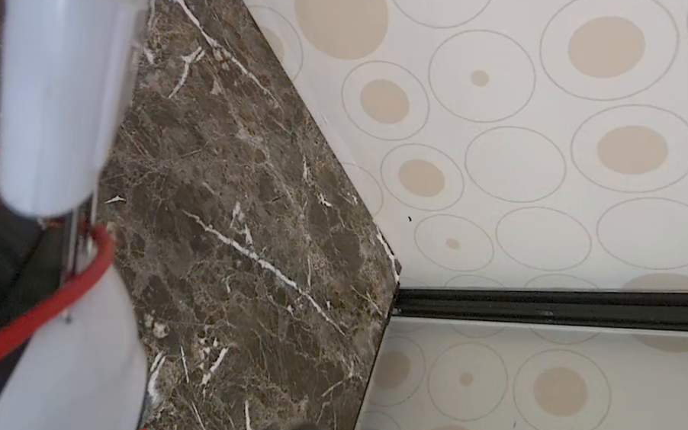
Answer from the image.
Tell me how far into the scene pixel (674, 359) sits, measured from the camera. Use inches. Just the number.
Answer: 24.9
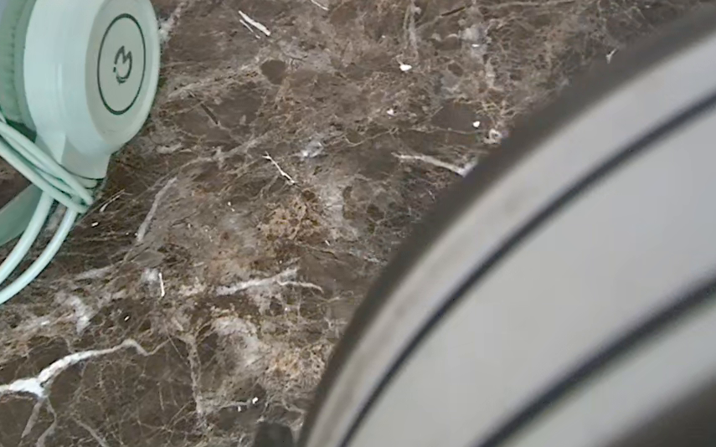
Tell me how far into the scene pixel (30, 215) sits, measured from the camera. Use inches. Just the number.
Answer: 10.7
